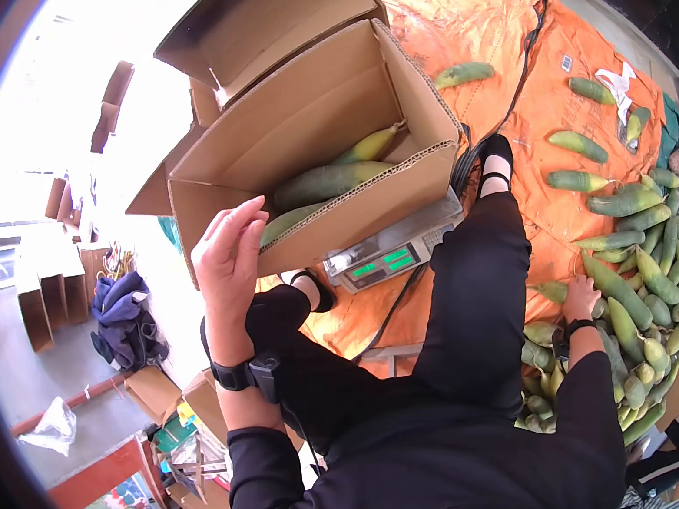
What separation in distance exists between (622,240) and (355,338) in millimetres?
822

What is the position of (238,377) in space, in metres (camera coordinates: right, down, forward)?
(-0.119, 0.139, 0.270)

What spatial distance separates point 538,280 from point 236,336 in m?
0.697

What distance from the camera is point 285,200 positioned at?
0.520 metres

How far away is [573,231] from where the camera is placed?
518 mm

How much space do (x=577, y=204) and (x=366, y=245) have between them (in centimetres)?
60.1

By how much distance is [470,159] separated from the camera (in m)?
0.583

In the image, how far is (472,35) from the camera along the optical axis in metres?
0.540

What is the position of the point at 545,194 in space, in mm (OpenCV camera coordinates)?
(526, -159, 530)

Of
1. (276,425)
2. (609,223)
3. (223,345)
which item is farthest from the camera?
(609,223)

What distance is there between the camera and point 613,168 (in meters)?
0.444

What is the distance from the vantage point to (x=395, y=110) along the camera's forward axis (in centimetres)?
44.3

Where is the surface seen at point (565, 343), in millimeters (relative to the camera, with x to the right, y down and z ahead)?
(429, 179, 359)

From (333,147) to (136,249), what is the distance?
1387 millimetres

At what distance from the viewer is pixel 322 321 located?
0.767 m

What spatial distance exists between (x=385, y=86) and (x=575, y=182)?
55.2 cm

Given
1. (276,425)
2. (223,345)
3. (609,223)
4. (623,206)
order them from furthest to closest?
(609,223), (623,206), (276,425), (223,345)

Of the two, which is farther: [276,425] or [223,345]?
[276,425]

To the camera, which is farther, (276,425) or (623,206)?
(623,206)

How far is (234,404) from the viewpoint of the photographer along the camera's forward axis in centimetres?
27.1

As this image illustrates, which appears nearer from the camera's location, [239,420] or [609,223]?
[239,420]

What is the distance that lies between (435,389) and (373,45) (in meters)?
0.480

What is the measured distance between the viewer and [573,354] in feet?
0.958
